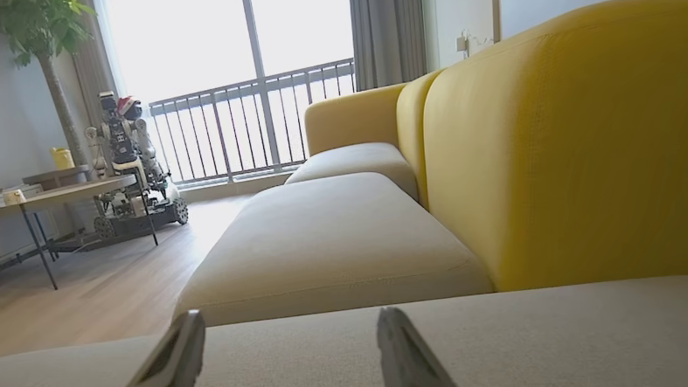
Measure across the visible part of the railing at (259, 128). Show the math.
Actual size ≈ 73.4 cm
Edge pixels: (248, 81), (269, 171)
Apparent size = √((269 - 248)² + (171 - 81)²) = 92 px
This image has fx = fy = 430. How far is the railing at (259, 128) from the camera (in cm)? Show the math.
Depth = focal length · actual size / apparent size = 430 · 73.4 / 92 = 343.1 cm
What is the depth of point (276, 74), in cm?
338.9
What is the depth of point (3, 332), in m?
1.707
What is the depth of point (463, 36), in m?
1.879
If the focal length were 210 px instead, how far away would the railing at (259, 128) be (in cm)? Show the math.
Depth = focal length · actual size / apparent size = 210 · 73.4 / 92 = 167.5 cm
